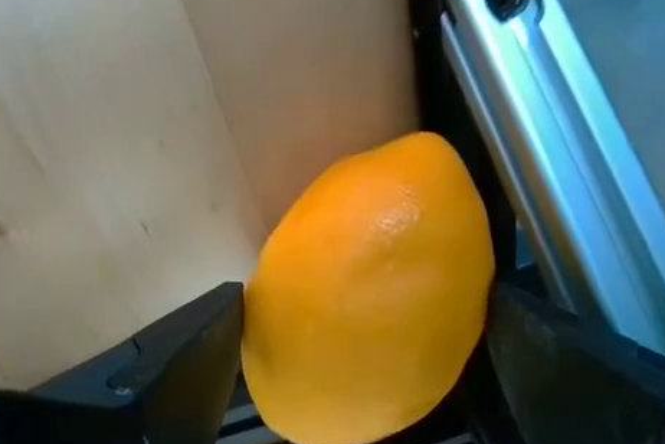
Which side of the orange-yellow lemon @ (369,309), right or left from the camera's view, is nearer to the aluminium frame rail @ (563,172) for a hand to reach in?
right

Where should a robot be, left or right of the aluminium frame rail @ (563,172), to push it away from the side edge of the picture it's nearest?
right

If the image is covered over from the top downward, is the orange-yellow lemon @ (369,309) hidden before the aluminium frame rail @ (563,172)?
no

